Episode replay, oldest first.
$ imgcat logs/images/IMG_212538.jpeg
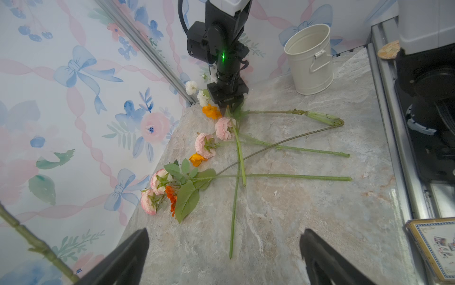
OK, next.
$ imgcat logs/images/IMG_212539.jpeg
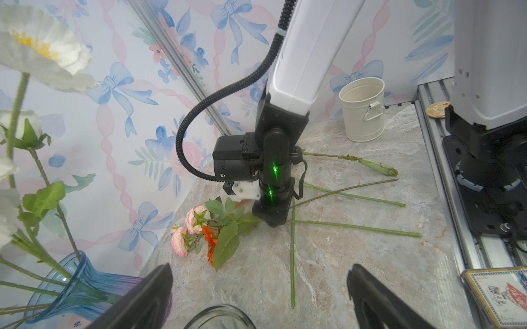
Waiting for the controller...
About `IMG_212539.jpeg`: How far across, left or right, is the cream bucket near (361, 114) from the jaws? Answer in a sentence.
The off-center distance of the cream bucket near (361, 114) from the gripper centerline is 24.4 cm right.
